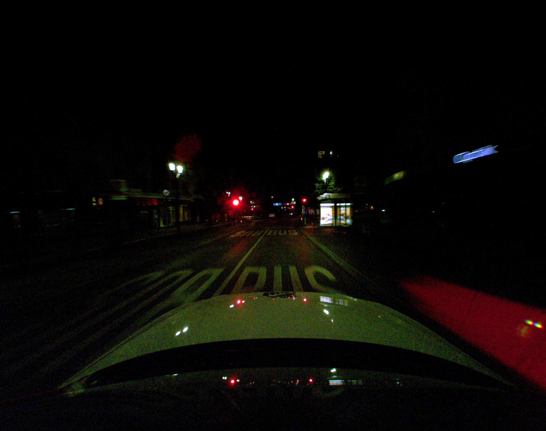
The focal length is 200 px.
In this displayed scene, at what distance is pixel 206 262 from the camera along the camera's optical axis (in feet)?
21.6

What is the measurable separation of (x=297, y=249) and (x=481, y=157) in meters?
6.84

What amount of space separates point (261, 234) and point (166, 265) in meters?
8.39

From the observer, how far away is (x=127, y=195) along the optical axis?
9261 mm

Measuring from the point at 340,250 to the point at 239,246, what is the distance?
15.8ft

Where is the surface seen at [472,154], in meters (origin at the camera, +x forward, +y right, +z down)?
(6.88, 6.58, -1.99)

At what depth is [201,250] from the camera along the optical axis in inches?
359

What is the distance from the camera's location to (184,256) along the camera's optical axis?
8078 millimetres

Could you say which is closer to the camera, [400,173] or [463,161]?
[463,161]

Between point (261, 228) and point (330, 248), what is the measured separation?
14.8 meters

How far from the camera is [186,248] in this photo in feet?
30.9

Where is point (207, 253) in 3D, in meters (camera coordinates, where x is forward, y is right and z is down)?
(8.24, -2.79, 1.57)

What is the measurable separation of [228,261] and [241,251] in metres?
1.75

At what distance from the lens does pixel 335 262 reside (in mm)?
6299

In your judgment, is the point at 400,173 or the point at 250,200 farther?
the point at 250,200

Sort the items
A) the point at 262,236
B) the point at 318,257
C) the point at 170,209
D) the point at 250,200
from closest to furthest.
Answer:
the point at 318,257 → the point at 262,236 → the point at 170,209 → the point at 250,200

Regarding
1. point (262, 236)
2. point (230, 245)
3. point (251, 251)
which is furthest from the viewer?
point (262, 236)

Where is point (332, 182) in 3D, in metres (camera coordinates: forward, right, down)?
(20.02, 5.48, -3.09)

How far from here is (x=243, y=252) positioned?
8059 mm

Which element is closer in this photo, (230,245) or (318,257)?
(318,257)

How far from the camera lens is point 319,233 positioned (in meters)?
13.7

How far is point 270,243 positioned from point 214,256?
3.44 meters

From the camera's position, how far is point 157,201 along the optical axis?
20.6 metres
